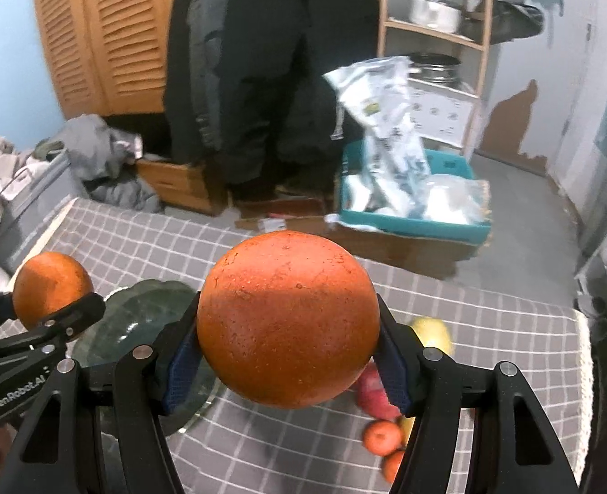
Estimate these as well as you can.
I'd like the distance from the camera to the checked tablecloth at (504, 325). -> About 13.9 inches.
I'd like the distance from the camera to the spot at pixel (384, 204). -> About 23.4 inches.
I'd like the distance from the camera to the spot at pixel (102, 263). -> About 17.2 inches.
